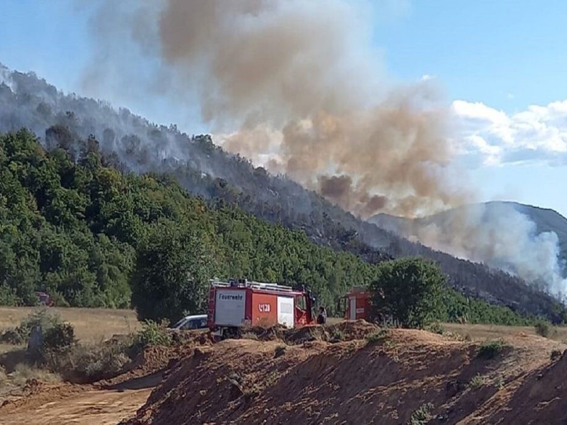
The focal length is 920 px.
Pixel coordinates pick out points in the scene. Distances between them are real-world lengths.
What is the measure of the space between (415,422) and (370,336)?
4447 mm

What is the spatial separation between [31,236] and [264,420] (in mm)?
65465

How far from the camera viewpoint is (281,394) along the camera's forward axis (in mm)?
17407

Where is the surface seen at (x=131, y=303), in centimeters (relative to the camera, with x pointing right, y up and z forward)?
(-760, -453, 4585)

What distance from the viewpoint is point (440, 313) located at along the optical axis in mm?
44213

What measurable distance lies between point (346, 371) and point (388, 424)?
2.76 m

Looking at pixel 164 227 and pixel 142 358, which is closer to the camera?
pixel 142 358

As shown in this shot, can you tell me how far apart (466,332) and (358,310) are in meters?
7.79

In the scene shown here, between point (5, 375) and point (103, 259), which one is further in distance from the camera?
point (103, 259)

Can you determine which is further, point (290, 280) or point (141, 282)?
point (290, 280)

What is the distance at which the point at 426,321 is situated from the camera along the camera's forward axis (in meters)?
40.8

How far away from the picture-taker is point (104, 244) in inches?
3121

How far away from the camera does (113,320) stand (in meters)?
55.8

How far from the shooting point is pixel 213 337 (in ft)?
103

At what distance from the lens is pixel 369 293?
43.3 m

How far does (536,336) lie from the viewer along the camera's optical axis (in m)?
15.5

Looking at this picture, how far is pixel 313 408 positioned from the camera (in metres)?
16.0

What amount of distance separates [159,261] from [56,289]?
34.3 metres

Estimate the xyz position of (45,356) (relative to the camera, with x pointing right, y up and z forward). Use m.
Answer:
(-8.95, -5.44, 34.65)

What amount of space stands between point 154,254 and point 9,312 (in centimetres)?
1837

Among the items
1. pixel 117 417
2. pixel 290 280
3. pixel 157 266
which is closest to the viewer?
pixel 117 417

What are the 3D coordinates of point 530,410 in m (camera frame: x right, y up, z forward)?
(3.07, -2.46, 11.39)

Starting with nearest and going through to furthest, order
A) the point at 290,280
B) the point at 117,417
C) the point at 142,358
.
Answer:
1. the point at 117,417
2. the point at 142,358
3. the point at 290,280
